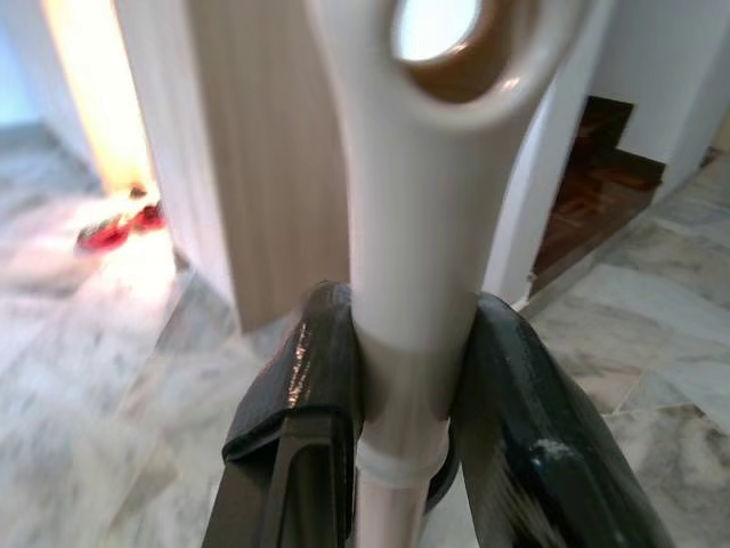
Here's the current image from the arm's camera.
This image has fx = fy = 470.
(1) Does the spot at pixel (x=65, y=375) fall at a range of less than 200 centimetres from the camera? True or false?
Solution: true
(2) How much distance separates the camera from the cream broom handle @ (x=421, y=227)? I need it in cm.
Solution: 6.3
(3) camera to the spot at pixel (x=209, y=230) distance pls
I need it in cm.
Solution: 110.7
